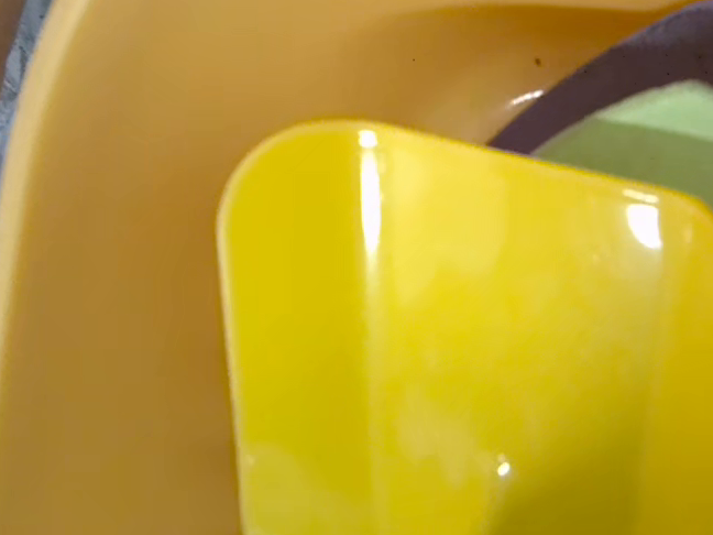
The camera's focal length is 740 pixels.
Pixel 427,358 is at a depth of 3.4 in.
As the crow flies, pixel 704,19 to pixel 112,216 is 3.1 in.
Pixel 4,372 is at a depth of 4.2 in.
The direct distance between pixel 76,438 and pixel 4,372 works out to 0.5 in.
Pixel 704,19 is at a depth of 3.0 in.
